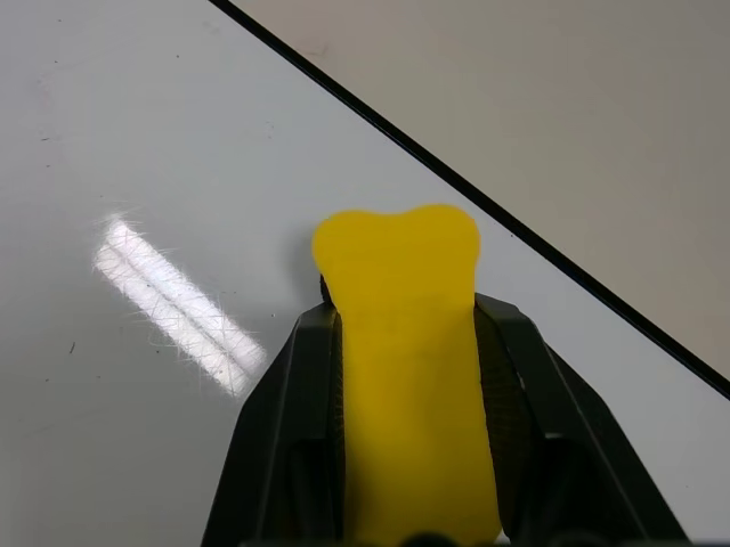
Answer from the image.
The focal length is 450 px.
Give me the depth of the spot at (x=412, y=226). approx. 9.7 cm
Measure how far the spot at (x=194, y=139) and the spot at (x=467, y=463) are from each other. approx. 10.7 cm
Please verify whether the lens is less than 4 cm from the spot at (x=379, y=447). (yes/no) no
